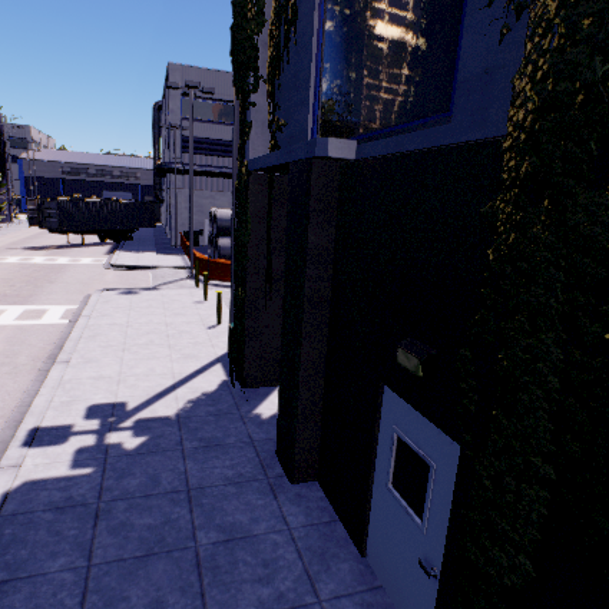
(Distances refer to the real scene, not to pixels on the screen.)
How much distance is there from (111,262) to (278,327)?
21729mm

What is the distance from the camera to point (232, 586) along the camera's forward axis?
206 inches

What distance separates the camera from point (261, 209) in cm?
1016

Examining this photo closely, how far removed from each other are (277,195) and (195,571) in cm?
739

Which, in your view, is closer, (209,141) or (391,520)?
(391,520)

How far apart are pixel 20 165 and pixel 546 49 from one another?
91.6 m

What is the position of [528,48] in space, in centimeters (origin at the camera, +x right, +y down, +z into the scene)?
(145, -166, 302)

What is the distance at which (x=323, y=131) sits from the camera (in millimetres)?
7311

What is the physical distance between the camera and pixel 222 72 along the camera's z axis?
41111mm

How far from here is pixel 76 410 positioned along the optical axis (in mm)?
9394

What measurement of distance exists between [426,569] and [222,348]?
33.6 ft

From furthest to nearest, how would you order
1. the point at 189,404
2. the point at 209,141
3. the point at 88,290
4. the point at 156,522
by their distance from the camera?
the point at 209,141, the point at 88,290, the point at 189,404, the point at 156,522

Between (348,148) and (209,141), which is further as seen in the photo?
(209,141)

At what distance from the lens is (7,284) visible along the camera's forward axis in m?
22.4

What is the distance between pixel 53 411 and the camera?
30.4 feet

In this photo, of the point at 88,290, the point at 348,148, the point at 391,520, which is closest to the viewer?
the point at 391,520

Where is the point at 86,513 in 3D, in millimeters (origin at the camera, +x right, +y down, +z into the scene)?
(-3030, 2929, 6352)

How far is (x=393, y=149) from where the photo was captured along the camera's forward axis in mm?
4956

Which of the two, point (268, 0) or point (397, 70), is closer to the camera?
point (397, 70)

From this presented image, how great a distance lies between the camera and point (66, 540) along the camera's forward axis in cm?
583

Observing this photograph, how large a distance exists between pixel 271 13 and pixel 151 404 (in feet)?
26.8

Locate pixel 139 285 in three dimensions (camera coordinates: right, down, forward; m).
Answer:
(-8.45, -0.90, 23.96)

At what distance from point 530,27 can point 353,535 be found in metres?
5.80
